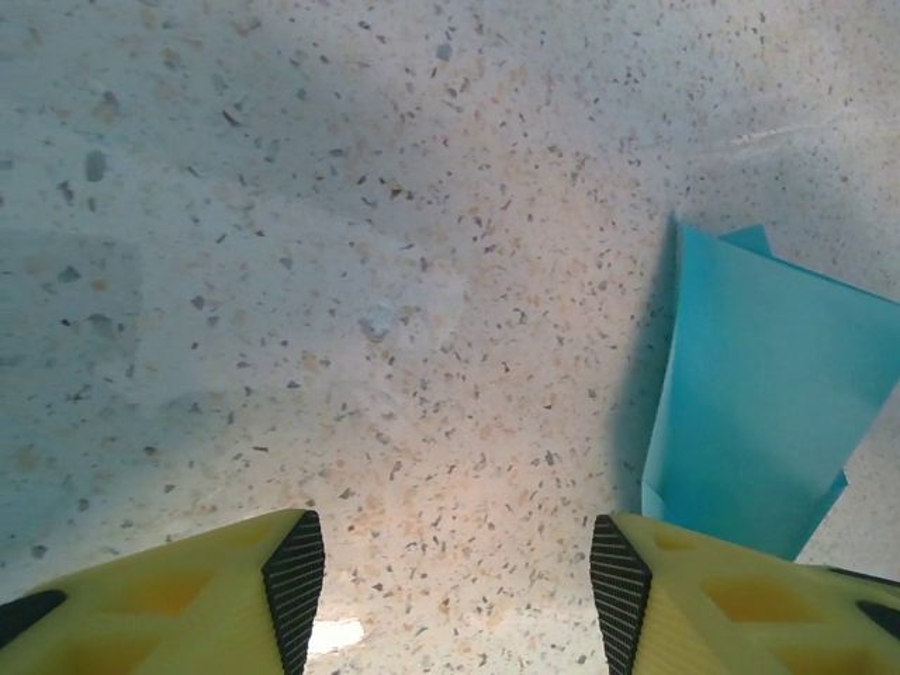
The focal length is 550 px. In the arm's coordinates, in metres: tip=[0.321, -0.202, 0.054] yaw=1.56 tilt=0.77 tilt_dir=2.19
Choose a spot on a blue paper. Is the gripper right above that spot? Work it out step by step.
Blue paper: at (761, 446)
Going straight down, the gripper lands at: (343, 475)
Gap right in the picture ~ 0.151 m
Gap up in the picture ~ -0.010 m (measured parallel to the ground, though from here the point appears above the landing spot)
Picture right, in the arm's axes = (cos(yaw), sin(yaw)) = (cos(1.56), sin(1.56)) = (0.011, 1.000)
Picture up, in the arm's axes = (-sin(yaw), cos(yaw)) = (-1.000, 0.011)
Move = gap right * picture right + gap up * picture up = 0.151 * (0.011, 1.000) + (-0.010) * (-1.000, 0.011) = (0.012, 0.151) m
Target = tip + move = (0.321, -0.202) + (0.012, 0.151) = (0.333, -0.051) m
Length of the move = sqrt(0.012**2 + 0.151**2) = 0.151 m
Lined up (within 0.02 m)? 0.151 >= 0.02, so no
